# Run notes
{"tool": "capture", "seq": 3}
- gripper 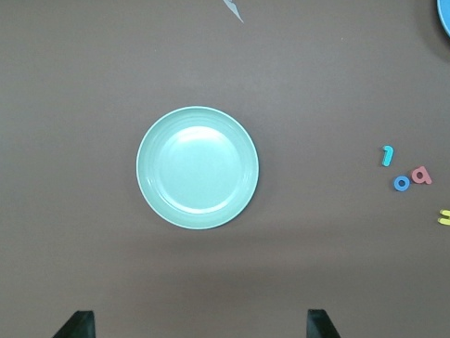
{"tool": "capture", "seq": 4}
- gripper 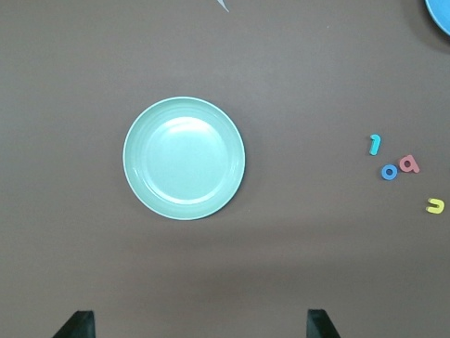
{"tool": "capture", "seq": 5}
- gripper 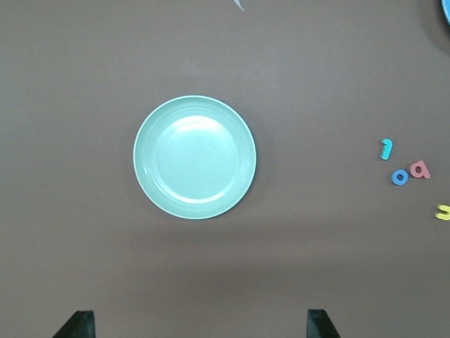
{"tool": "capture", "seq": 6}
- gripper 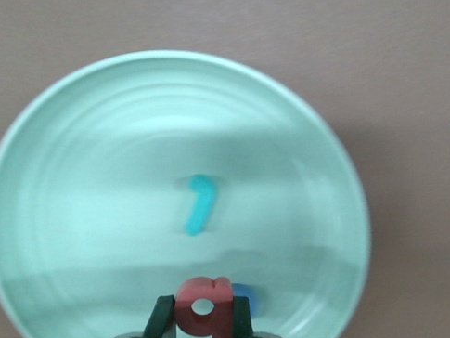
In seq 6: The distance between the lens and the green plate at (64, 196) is 197 millimeters.
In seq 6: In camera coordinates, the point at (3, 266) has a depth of 190 millimeters.
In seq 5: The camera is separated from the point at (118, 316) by 629 millimeters.
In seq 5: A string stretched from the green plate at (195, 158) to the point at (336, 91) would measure 251 millimeters.
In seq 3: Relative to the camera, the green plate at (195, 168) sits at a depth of 597 millimeters.
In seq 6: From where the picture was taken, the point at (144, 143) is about 192 millimeters away.
